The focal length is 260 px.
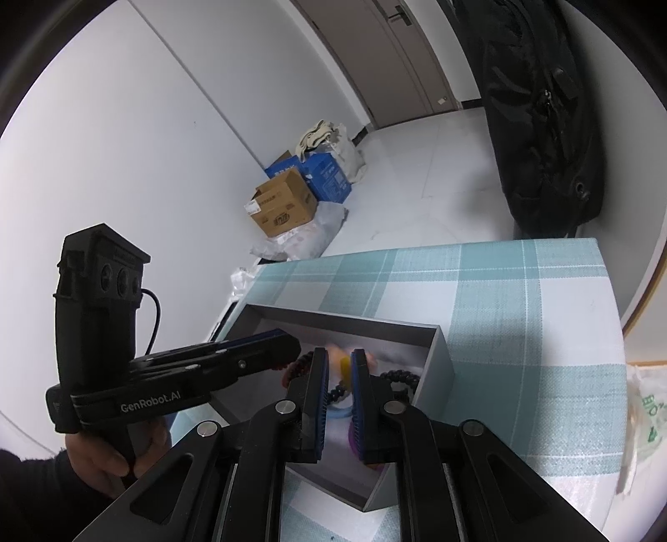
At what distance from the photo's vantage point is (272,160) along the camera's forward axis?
130.3cm

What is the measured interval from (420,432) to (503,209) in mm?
991

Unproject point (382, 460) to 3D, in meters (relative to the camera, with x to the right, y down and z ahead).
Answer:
(0.013, 0.051, 0.065)

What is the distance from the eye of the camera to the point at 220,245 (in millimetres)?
1086

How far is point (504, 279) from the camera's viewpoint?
0.18 meters

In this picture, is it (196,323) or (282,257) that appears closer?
(196,323)

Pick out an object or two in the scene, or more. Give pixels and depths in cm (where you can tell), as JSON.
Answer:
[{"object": "grey open-topped cardboard box", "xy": [442, 358], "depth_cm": 12.7}, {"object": "blurred pink-and-yellow figurine charm", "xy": [343, 361]}]

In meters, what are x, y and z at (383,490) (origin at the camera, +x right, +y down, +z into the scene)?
(0.019, 0.088, 0.087)

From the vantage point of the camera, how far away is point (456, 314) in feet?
0.62

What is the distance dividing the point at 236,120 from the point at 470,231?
4.124ft

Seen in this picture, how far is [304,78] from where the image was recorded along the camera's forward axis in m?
1.46

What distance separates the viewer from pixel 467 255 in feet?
0.71

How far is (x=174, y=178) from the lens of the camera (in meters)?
0.87

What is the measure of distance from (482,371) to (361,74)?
2.52 meters

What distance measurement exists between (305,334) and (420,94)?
7.813ft

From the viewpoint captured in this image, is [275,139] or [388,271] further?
[275,139]

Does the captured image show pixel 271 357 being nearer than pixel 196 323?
Yes

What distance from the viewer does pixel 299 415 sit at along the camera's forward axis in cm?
7.6
